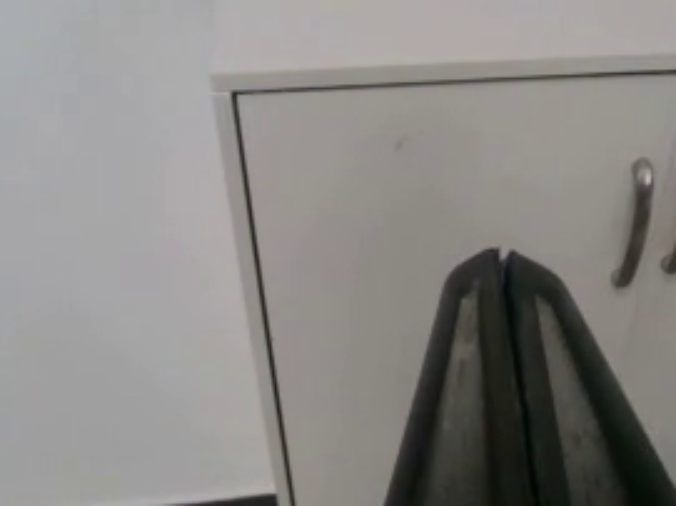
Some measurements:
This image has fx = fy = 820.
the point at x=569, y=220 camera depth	45.0 centimeters
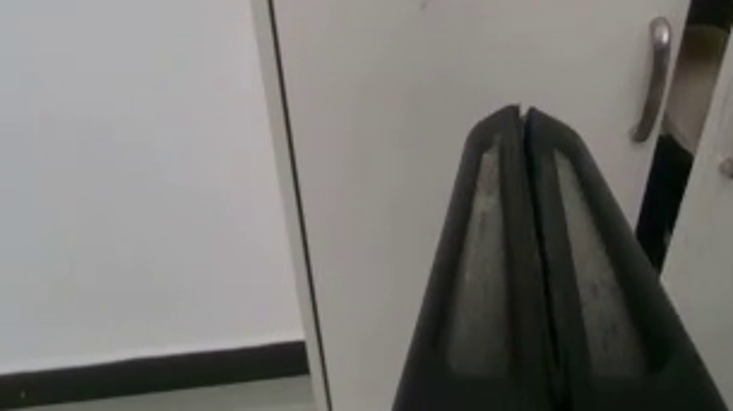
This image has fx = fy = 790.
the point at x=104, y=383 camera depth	101.7 centimeters
